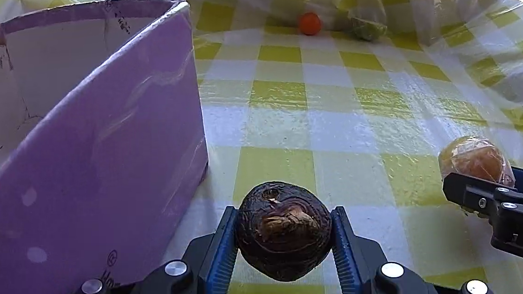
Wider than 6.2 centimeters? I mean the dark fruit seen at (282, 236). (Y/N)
N
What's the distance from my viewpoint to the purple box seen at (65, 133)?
The depth is 6.1 centimeters.
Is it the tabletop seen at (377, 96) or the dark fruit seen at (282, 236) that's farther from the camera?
Farther: the tabletop
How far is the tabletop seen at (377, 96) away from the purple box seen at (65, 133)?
30.3 centimeters or so.
